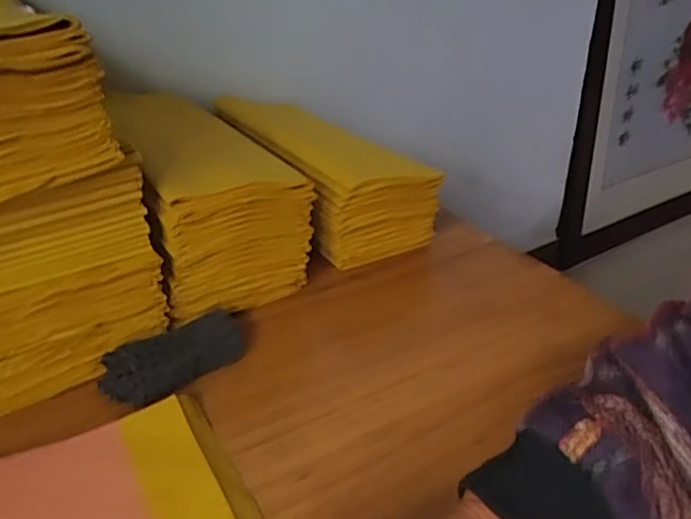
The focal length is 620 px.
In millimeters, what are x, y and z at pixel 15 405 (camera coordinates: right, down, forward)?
(-248, 110, 468)

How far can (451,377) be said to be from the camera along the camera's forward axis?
1.632ft

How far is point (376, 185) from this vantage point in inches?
23.41

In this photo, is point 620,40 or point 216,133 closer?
point 216,133

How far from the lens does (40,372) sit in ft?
1.547

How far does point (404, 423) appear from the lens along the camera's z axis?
1.486 ft

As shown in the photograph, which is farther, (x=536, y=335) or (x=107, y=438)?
(x=536, y=335)

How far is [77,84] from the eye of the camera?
1.279 feet

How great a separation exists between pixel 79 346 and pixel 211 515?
7.37 inches

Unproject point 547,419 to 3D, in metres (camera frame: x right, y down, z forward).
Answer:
(0.101, 0.080, 0.311)

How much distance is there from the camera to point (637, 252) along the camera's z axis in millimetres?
1686

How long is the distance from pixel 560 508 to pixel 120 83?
67.2 cm

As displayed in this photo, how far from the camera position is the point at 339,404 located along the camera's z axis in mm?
472

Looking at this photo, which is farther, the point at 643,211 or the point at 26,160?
the point at 643,211

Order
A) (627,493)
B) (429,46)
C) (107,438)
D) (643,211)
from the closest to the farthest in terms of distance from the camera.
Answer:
1. (627,493)
2. (107,438)
3. (429,46)
4. (643,211)

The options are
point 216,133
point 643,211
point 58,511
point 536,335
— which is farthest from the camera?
point 643,211

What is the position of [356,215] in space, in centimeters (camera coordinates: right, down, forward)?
(1.0, -4.3, 60.3)

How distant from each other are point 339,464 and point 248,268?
0.207 meters

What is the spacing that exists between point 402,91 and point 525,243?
2.193 feet

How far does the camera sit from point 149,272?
0.495 metres

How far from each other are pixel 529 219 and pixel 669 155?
618 mm

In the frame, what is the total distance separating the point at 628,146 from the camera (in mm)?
1530

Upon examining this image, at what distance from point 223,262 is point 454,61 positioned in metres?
0.473
